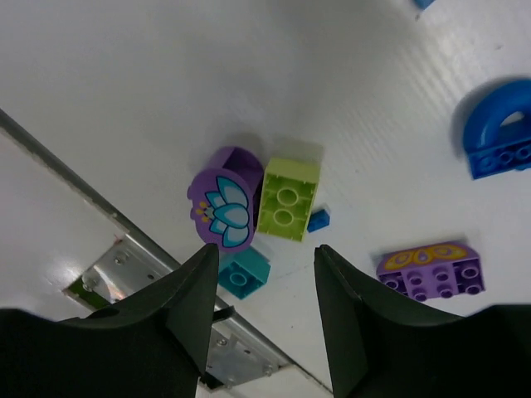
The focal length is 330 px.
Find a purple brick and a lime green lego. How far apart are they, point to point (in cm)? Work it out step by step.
Purple brick: at (441, 269), depth ≈ 20.5 cm
Lime green lego: at (290, 180), depth ≈ 19.4 cm
Difference across the image ≈ 11.1 cm
Depth difference = 20.5 − 19.4 = 1.1 cm
Straight-line distance = √(difference across the image² + depth difference²) = √(11.1² + 1.1²) = 11.2 cm
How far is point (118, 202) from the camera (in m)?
0.255
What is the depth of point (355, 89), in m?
0.175
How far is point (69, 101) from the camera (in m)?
0.212
